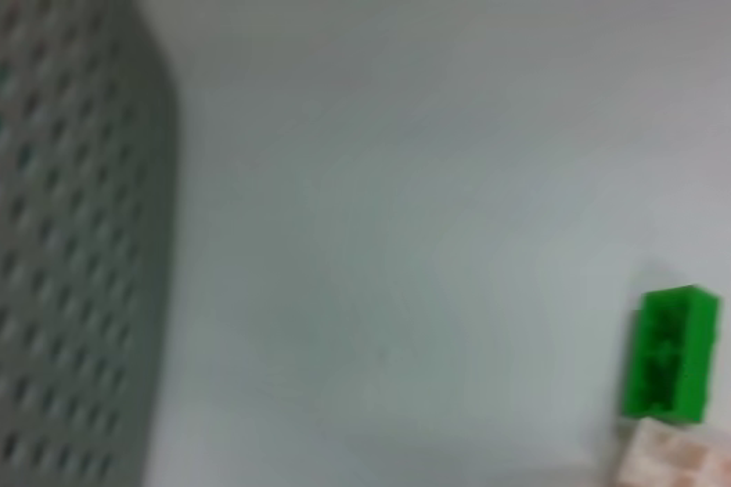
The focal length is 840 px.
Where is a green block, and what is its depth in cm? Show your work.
Location: (669, 353)
Opposite edges: (660, 419), (680, 287)
Span in the image = sqrt((680 - 660)^2 + (419 - 287)^2) = 134 px
Actual span ≈ 3.2 cm
Distance = focal length * actual span / span in the image = 840 * 3.2 / 134 = 20.1 cm
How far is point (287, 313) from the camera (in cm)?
22.6
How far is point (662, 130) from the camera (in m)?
0.221
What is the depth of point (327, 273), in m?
0.227
